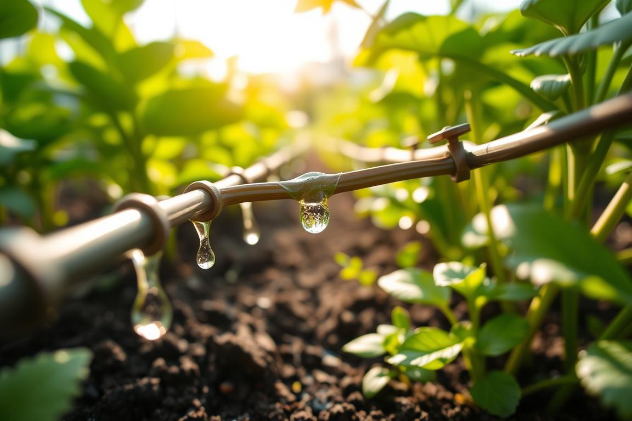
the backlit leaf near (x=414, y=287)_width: 15 mm
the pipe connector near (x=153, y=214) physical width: 16 mm
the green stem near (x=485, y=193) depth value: 259 mm
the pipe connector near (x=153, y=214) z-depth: 133 mm
